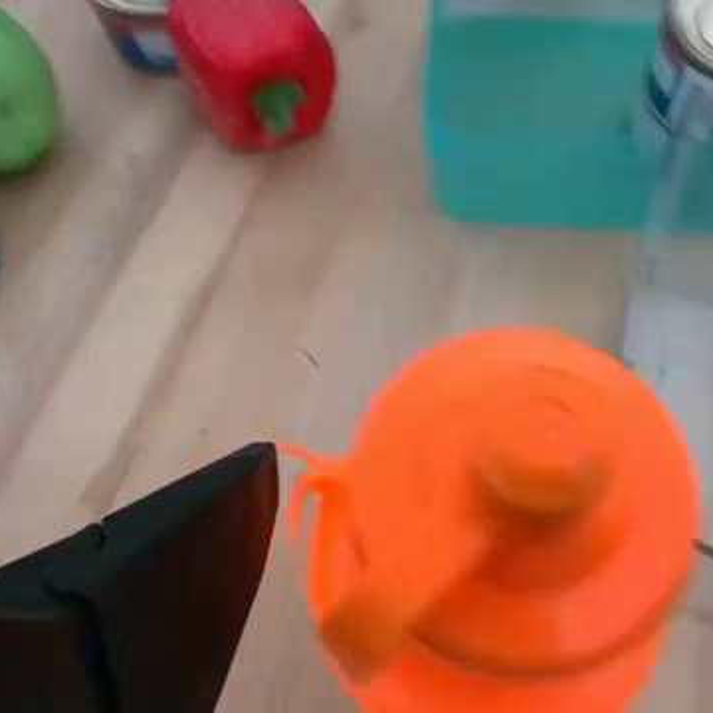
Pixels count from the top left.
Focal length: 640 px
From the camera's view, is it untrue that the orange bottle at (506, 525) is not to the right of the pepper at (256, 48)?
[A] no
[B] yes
B
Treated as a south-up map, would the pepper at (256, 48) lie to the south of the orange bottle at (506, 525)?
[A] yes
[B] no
A
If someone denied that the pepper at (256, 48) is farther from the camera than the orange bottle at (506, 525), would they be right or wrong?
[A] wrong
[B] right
A
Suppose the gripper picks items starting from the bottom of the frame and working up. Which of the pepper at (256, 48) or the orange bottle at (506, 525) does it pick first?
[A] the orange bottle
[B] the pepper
A
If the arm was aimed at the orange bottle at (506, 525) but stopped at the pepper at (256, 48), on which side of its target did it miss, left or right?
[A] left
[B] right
A
